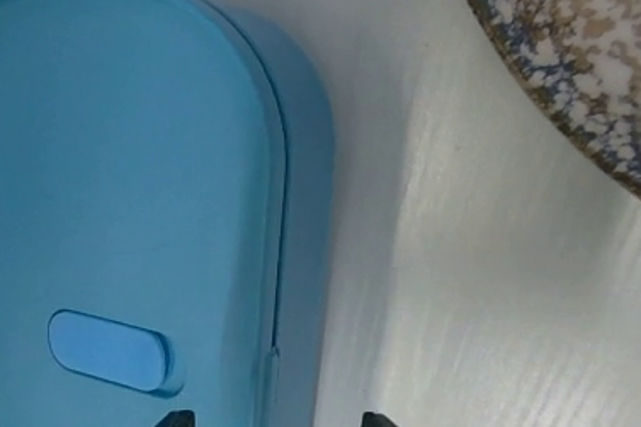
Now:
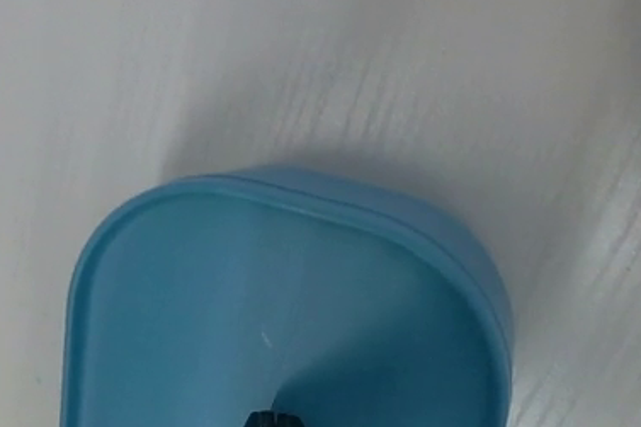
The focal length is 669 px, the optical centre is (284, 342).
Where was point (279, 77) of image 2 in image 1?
out of view
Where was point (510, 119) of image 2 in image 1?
out of view
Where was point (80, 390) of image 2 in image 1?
out of view
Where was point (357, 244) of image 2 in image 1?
[138, 12]
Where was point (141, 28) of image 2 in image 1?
out of view
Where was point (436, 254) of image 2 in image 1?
[196, 5]
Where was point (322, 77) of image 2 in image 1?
out of view
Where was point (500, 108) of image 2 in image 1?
out of view
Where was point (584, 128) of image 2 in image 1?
out of view
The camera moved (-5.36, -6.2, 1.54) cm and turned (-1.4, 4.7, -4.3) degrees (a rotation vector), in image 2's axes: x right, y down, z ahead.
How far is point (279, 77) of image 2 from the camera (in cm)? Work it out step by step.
In image 1: out of view, so can't triangulate
Estimated depth ≈ 17.1 cm
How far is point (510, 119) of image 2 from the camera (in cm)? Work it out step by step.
In image 1: out of view, so can't triangulate
Estimated depth ≈ 15.5 cm
